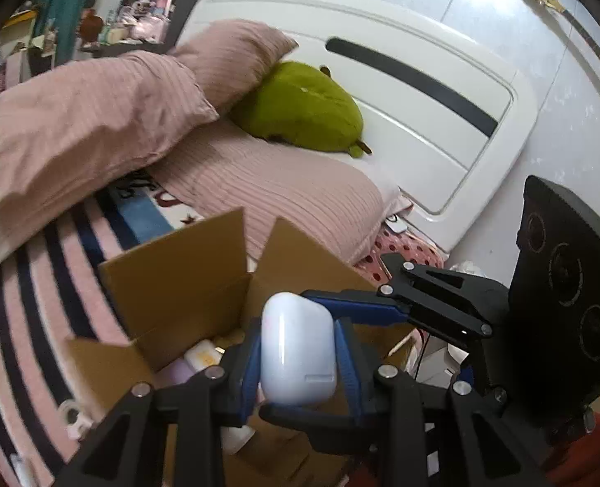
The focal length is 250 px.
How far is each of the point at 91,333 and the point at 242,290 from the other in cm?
21.2

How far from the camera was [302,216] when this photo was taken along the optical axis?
0.391 m

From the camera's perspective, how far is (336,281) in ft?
0.678

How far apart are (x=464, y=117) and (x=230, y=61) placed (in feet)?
1.830

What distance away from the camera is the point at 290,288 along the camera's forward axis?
234 mm

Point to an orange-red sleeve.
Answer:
(582, 474)

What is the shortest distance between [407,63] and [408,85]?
7.1 centimetres

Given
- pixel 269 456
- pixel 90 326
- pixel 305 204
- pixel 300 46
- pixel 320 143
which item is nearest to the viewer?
pixel 269 456

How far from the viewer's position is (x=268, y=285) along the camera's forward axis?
0.246 meters

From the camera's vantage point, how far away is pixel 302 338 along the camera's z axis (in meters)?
0.099

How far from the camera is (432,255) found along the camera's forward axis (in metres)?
0.572

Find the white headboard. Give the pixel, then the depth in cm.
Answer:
(425,116), 53.7 cm

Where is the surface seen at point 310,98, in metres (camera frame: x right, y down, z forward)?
(0.023, -0.336, 0.516)

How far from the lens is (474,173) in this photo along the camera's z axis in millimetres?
508

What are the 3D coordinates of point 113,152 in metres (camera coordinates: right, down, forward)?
(-0.311, -0.159, 0.320)

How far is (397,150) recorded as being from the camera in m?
0.607

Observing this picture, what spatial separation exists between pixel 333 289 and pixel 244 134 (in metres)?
0.509

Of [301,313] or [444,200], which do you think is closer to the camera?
[301,313]

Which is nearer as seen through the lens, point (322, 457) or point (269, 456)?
point (322, 457)
